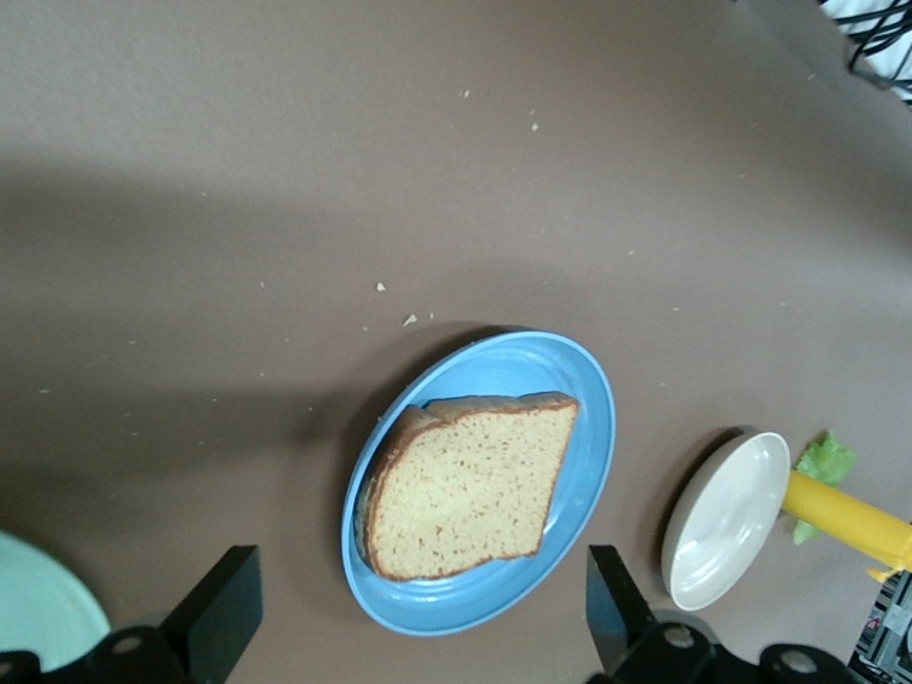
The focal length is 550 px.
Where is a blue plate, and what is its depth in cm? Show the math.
Pixel: (515, 364)
Endpoints: (369, 615), (583, 348)
Span in pixels = sqrt((583 - 369)^2 + (615 - 348)^2) = 342 px
Physical span ≈ 20.2 cm
Depth = focal length * physical span / span in pixels = 550 * 20.2 / 342 = 32.5 cm
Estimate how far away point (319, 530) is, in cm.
30.3
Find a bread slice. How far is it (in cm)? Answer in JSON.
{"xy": [453, 499], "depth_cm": 32.4}
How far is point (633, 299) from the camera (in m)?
0.395
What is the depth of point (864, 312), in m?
0.651
